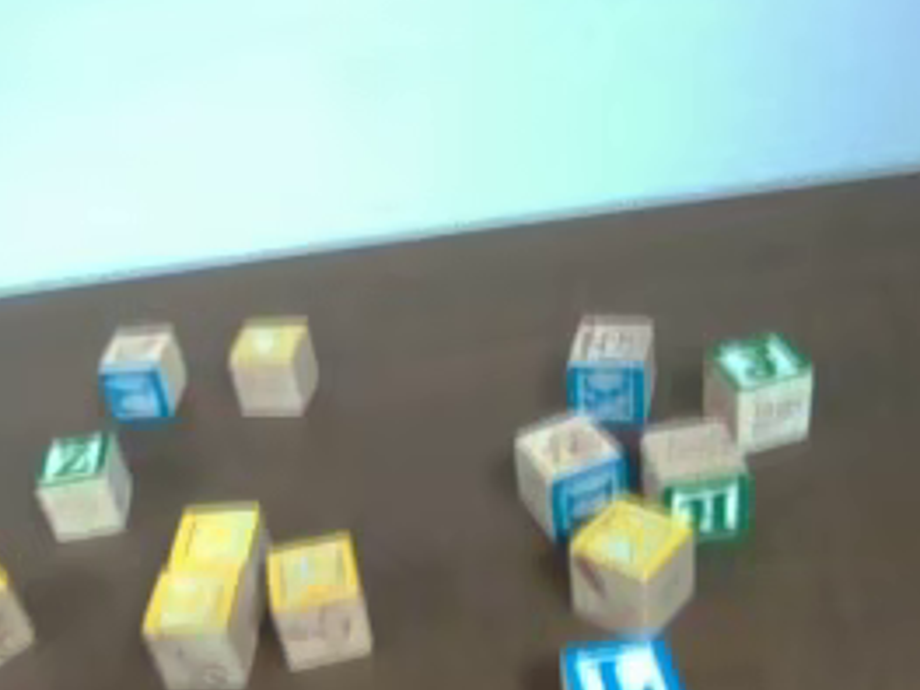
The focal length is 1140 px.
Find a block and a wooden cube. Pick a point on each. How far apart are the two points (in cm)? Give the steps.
Block: pixel (624, 681), depth: about 33.2 cm
Wooden cube: pixel (320, 611), depth: about 39.3 cm
Gap across the image: about 8.9 cm
Depth gap = 39.3 - 33.2 = 6.1 cm
Distance = sqrt(gap across the image^2 + depth gap^2) = sqrt(8.9^2 + 6.1^2) = 10.8 cm
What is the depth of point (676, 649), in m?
0.38
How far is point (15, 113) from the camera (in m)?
0.63
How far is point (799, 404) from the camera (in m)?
0.44
